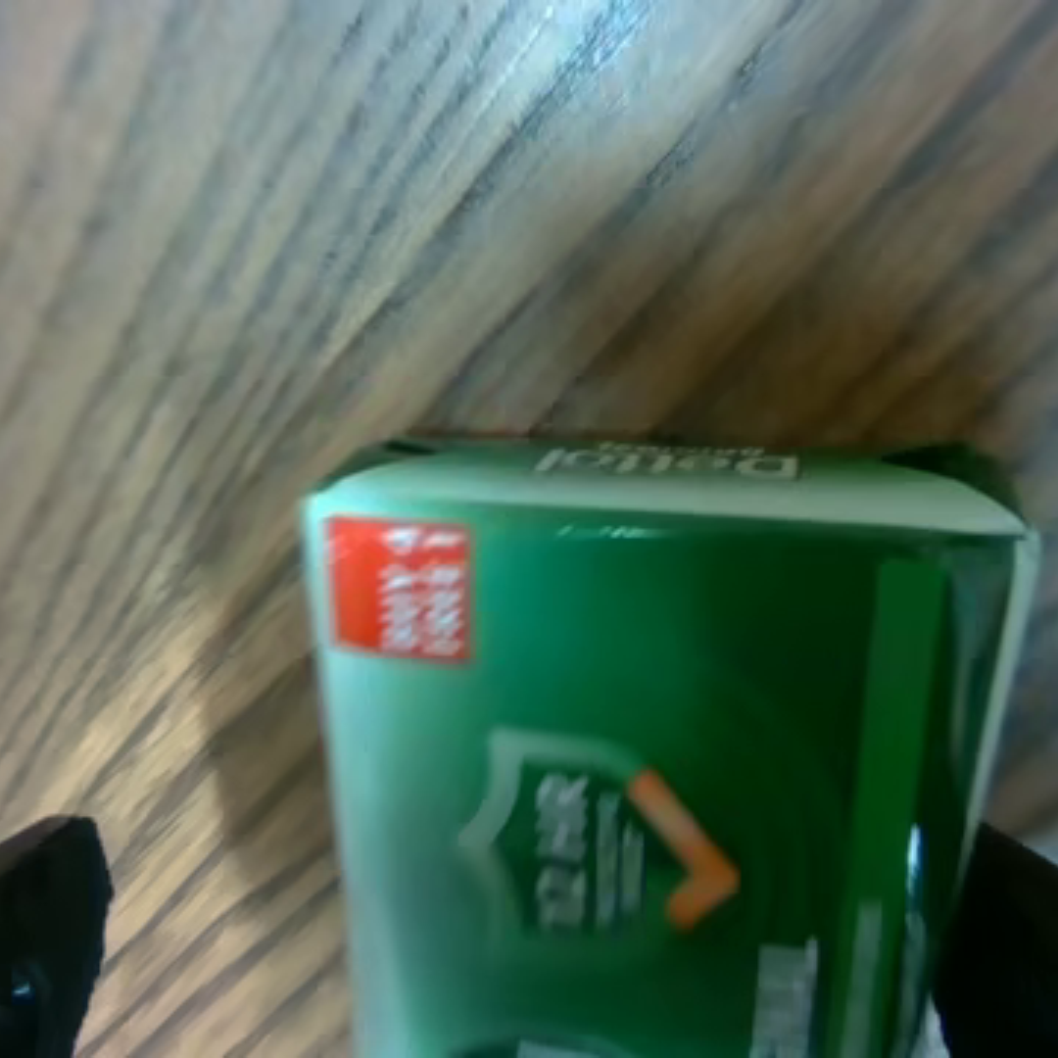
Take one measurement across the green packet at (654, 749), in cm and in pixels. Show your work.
Actual size: about 5.1 cm
Edge pixels: (330, 749), (994, 749)
Size in pixels = 994 - 330 = 664 px
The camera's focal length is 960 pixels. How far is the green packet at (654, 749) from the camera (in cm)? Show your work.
Depth = focal length * actual size / size in pixels = 960 * 5.1 / 664 = 7.4 cm
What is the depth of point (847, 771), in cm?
6.8
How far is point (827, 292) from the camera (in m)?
0.09
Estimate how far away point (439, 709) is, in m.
0.07
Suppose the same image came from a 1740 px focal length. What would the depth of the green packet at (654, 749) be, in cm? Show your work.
Depth = focal length * actual size / size in pixels = 1740 * 5.1 / 664 = 13.4 cm
